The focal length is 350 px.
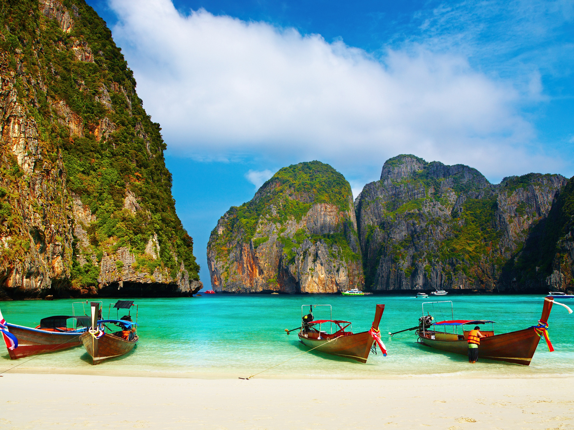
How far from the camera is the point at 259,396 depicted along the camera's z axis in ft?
29.7

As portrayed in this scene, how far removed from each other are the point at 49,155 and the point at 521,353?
48.6 meters

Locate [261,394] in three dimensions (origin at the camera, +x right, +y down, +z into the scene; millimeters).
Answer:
(-694, 4781, 9333)

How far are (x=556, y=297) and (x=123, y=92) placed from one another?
304 feet

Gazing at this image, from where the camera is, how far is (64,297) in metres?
46.4

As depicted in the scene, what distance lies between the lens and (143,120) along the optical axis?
7007 centimetres

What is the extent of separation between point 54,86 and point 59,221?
23.6m

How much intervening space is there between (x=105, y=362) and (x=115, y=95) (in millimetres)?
59755

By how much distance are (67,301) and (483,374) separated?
43711 mm

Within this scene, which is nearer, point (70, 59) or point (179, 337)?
point (179, 337)

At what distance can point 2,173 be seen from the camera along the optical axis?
33861 mm

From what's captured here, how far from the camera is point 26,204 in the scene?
35843 millimetres

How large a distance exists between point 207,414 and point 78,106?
59.6m

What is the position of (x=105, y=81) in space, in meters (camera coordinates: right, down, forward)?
(-31.52, -23.25, 60.50)

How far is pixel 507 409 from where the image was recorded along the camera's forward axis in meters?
7.91

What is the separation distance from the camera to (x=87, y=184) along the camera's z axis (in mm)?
50253

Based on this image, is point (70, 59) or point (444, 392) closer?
point (444, 392)

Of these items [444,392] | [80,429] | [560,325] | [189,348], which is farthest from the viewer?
[560,325]

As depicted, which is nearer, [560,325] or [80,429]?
[80,429]

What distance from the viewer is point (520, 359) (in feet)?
44.7

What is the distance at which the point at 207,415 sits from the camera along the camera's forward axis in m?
7.07

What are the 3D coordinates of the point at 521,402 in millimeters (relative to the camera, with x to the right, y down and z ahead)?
(5649, 4517, 8555)

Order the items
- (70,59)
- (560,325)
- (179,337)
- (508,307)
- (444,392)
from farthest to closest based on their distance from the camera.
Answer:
(70,59), (508,307), (560,325), (179,337), (444,392)
